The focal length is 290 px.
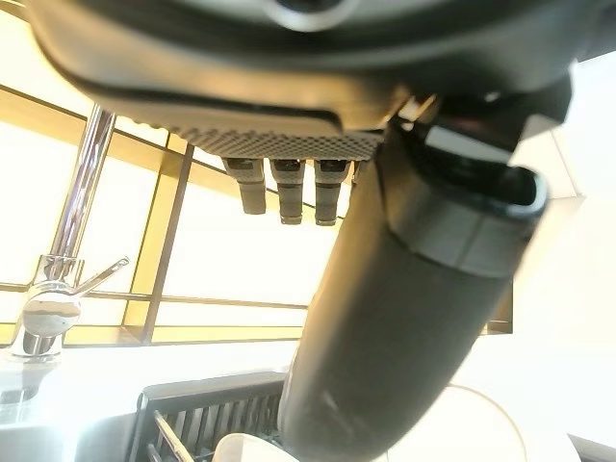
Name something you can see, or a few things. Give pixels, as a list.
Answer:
- chrome faucet (58, 290)

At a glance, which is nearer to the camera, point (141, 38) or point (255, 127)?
point (141, 38)

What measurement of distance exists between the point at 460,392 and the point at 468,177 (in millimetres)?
349

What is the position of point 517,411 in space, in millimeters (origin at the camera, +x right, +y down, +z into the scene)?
(192, 162, 286)

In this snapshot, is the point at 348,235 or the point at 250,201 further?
the point at 250,201

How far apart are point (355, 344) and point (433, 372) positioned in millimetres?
19

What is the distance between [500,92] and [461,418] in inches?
13.57

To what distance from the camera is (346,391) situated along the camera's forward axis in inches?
2.83

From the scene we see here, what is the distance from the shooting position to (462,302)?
58 mm

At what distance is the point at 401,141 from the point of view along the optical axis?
55mm

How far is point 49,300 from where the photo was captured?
11.94 inches

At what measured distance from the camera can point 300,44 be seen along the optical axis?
4.1 cm

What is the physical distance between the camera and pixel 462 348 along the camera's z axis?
6.4cm

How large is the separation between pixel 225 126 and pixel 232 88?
0.045 ft

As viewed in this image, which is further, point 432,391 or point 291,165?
point 291,165

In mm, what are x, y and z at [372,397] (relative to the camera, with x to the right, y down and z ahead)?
(13, 37, 71)

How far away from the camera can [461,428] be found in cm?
29.3

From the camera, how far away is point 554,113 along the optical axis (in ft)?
0.159
